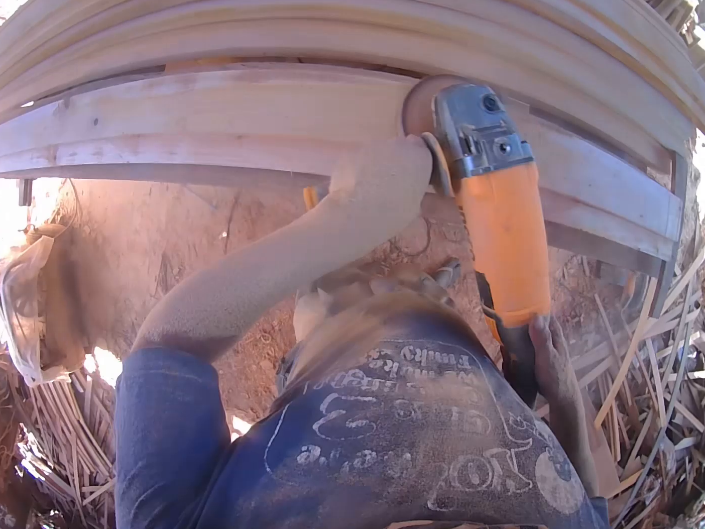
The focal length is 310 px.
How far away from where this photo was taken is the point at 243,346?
4.516 feet

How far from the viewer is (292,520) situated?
0.124m

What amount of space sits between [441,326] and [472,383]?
4.20 inches

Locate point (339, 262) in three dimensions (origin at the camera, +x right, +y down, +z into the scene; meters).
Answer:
(-0.010, -0.001, 0.242)

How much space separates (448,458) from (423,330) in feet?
0.583

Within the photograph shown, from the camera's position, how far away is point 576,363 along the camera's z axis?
131.9 centimetres

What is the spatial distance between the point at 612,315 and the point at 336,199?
1.774 metres

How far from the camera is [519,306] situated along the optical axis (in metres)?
0.290

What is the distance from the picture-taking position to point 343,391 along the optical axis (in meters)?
0.220

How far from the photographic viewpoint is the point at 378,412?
0.197 m

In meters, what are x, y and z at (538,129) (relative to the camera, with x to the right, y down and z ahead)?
(0.278, -0.201, 0.368)

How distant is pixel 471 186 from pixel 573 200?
0.260 metres

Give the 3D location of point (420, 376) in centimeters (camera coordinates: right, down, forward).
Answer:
(6.2, 10.1, 26.2)

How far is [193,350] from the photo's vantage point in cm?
23.6

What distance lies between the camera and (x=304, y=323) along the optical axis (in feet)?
1.696

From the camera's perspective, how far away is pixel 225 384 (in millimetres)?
1411
